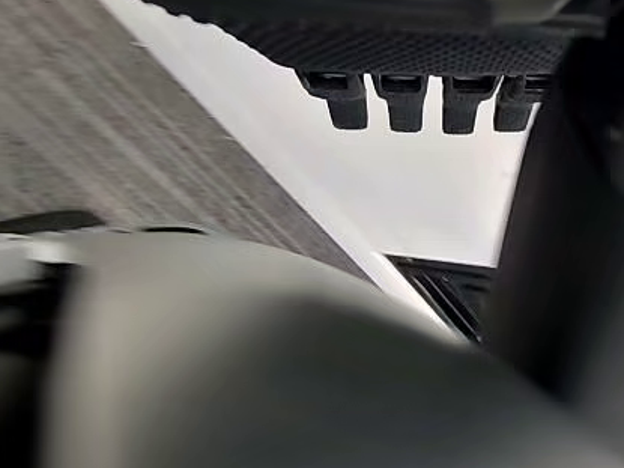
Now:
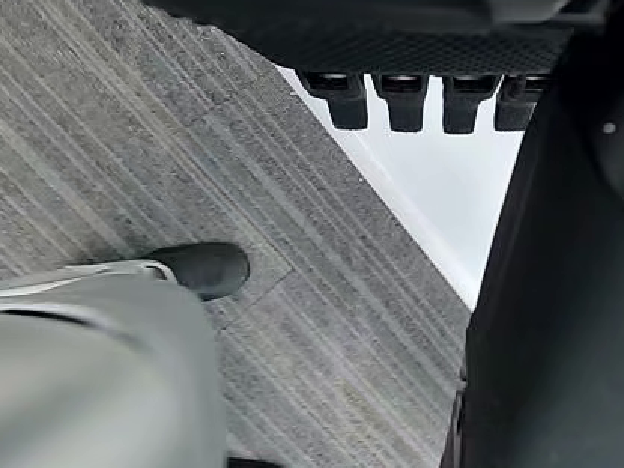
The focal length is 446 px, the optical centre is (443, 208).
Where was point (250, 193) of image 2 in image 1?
[99, 157]
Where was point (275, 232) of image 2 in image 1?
[134, 198]
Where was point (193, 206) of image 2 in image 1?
[29, 174]
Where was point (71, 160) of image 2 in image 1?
out of view
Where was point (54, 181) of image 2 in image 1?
out of view
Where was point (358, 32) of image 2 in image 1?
on the gripper
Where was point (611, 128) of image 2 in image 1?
on the gripper
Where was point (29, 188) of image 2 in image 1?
out of view
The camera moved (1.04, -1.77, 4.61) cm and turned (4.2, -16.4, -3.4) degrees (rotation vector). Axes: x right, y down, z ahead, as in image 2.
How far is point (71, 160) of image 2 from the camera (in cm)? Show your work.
Match in image 1: out of view, so can't triangulate
Depth by eye: about 49.5 cm
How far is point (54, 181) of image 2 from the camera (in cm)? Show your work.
Match in image 1: out of view, so can't triangulate
Depth by eye: about 49.1 cm
